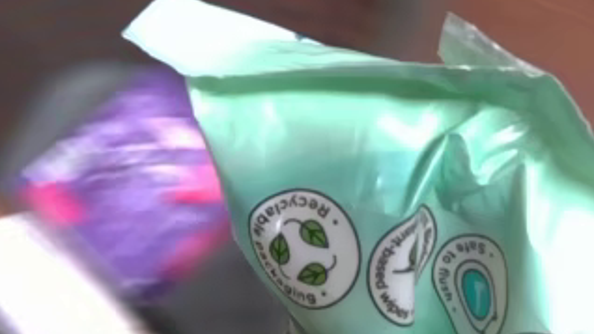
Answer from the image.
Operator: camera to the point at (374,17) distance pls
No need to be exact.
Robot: 0.58m
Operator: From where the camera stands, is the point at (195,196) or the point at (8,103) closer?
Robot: the point at (195,196)
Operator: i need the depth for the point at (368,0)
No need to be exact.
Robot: 0.59m
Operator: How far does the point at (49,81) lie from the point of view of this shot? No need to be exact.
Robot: 0.55m
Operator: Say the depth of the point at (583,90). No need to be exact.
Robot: 0.55m
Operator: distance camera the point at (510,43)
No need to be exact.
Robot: 0.57m
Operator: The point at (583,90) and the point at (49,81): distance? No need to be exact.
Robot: 0.47m
